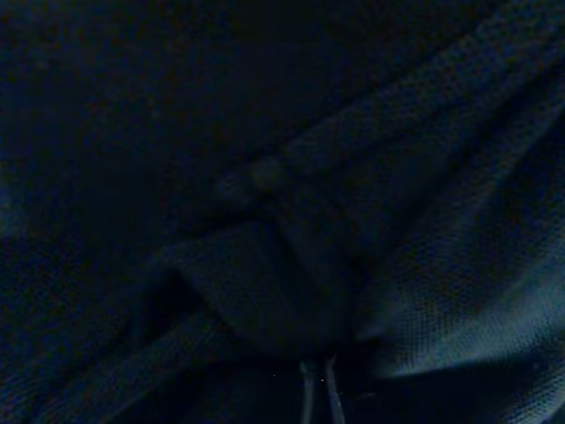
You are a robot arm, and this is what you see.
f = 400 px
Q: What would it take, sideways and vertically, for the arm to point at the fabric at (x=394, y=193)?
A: 1.6 centimeters right and 4.1 centimeters up, roughly.
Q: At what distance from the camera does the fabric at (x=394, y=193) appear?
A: The camera is 8.2 centimeters from the fabric at (x=394, y=193).
